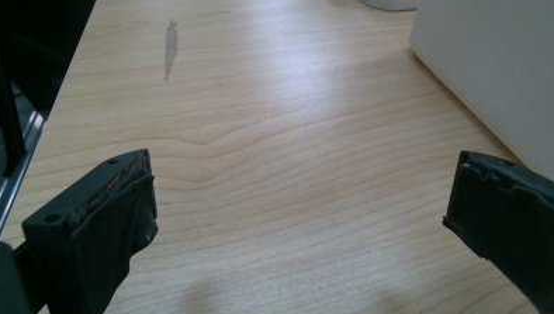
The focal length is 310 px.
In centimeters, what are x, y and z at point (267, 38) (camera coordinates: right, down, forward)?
(-0.7, -9.2, 23.7)

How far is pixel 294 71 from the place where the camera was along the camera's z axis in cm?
20.6

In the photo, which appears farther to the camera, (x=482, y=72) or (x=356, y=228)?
(x=482, y=72)

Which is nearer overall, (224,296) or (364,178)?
(224,296)

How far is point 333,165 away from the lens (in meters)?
0.150

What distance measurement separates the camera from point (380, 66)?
21.1 centimetres

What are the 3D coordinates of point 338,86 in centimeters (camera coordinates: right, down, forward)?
(3.9, -4.5, 19.4)

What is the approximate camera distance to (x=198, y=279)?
0.368ft

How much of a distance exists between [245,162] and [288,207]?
0.109 feet

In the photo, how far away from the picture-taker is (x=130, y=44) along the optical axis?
23.2 cm

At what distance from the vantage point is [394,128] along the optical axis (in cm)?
16.8

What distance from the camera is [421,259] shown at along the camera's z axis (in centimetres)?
11.8

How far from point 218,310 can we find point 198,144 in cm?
8.3

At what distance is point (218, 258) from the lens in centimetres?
11.8

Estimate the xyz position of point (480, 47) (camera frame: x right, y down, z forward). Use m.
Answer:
(0.106, -0.057, 0.161)

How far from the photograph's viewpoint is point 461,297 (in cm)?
10.8

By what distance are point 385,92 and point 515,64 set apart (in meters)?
0.064

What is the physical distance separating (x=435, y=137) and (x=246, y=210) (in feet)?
0.354

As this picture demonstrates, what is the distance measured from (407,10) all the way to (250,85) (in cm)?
17.7

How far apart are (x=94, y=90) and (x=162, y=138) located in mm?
70

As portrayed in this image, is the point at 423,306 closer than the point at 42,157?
Yes
